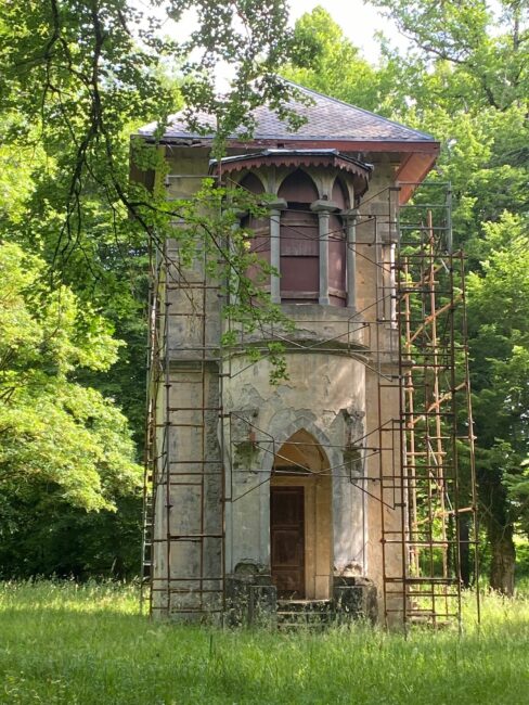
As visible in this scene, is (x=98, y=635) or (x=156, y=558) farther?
(x=156, y=558)

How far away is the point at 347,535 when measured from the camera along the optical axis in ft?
52.3

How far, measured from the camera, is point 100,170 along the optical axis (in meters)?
11.0

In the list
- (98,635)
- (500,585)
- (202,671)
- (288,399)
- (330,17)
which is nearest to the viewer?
(202,671)

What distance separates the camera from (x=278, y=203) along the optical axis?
16656mm

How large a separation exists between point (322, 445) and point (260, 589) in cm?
255

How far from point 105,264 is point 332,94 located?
1229 cm

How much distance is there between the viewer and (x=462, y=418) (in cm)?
2506

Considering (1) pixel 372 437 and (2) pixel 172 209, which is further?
(1) pixel 372 437

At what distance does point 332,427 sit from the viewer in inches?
642

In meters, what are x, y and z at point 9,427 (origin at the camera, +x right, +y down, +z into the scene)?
(-5.53, 1.63, 21.22)

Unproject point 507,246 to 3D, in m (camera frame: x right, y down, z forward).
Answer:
(6.15, -2.67, 24.78)

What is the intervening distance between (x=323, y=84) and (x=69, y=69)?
25690mm

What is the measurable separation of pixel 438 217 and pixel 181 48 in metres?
19.2

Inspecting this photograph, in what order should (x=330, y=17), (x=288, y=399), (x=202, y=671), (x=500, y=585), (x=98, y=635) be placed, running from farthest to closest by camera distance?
(x=330, y=17)
(x=500, y=585)
(x=288, y=399)
(x=98, y=635)
(x=202, y=671)

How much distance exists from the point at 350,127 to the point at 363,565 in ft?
26.3

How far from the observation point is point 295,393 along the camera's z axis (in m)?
16.2

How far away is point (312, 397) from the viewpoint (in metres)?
16.3

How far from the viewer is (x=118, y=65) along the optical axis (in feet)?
35.4

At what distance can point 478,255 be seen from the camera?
26828 mm

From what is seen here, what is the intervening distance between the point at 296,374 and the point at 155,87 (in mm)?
6546

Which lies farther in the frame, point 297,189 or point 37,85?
point 297,189

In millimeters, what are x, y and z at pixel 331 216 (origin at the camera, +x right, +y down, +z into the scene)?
(1167, -2382, 17156)
